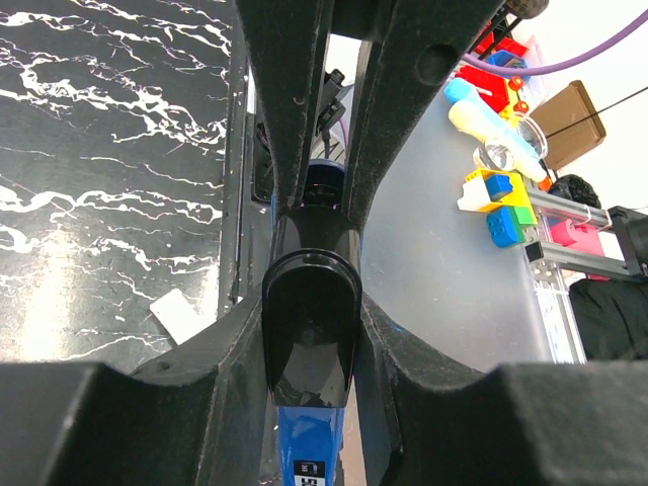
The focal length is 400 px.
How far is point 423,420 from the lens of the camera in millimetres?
50

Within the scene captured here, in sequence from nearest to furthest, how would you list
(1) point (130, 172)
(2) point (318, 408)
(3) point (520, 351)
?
(2) point (318, 408) < (1) point (130, 172) < (3) point (520, 351)

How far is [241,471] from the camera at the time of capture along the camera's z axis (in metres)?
0.09

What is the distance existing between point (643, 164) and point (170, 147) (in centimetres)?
227.5

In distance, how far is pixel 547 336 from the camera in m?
0.63

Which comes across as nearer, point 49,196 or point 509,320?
point 49,196

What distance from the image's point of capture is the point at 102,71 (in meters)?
0.45

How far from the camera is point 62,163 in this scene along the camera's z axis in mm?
395

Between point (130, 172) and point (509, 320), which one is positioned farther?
point (509, 320)

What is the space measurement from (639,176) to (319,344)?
2.40 meters

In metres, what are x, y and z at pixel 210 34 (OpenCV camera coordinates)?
(-0.147, -0.292, 0.543)

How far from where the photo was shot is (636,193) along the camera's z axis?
190.8 centimetres

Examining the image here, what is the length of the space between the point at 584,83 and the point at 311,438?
265.8cm

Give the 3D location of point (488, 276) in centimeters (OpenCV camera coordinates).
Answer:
(26.9, 4.8, 61.8)

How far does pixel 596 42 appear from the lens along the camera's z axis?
2094 mm

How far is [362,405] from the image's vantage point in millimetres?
112

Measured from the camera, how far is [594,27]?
2.10 meters

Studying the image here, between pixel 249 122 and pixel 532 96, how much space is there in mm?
2507

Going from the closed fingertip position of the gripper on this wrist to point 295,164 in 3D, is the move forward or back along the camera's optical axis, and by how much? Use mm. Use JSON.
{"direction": "back", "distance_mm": 40}

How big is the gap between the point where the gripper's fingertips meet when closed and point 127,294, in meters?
0.29

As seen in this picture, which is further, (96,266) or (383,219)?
(383,219)

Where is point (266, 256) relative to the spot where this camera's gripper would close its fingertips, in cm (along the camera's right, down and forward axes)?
(-5.6, -0.6, 31.2)

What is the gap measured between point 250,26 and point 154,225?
36.8 centimetres

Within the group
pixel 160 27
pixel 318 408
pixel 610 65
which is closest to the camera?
pixel 318 408

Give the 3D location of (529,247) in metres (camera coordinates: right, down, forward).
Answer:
(0.368, 0.002, 0.682)

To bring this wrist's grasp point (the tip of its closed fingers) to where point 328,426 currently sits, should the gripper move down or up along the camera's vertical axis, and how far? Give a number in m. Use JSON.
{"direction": "down", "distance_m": 0.047}

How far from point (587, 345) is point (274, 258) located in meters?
0.82
